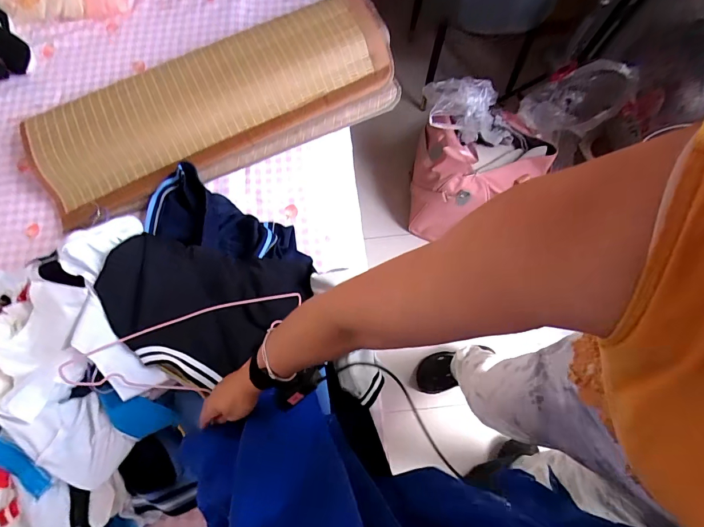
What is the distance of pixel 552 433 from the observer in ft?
1.78

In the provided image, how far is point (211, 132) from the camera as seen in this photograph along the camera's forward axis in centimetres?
82.9

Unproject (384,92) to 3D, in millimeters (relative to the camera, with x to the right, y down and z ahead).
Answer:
(78, -424, 898)

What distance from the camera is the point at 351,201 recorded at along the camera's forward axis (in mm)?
848

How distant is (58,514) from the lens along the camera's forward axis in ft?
1.77

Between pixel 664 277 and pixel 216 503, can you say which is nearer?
pixel 664 277

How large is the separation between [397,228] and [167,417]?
2.976 ft

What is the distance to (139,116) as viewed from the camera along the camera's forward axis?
2.634 ft

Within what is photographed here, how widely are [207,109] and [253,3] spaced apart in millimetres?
408

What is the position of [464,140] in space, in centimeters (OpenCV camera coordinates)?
(32.8, -36.4, 108.8)

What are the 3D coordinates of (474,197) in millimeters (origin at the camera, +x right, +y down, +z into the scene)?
(356, -197, 1096)

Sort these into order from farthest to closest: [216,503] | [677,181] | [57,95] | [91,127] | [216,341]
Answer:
1. [57,95]
2. [91,127]
3. [216,341]
4. [216,503]
5. [677,181]

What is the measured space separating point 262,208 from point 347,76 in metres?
0.38

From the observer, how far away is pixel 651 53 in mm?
956

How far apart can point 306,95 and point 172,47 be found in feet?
1.37

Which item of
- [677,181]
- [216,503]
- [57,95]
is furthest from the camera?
[57,95]

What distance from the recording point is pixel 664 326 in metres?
0.18

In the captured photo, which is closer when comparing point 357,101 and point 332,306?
point 332,306

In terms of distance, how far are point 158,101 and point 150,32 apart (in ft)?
1.08

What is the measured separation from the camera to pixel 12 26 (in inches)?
35.41

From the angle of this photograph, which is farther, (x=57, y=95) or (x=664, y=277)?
(x=57, y=95)

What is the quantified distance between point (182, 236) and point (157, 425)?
1.207 feet

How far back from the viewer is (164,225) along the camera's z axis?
0.76 meters
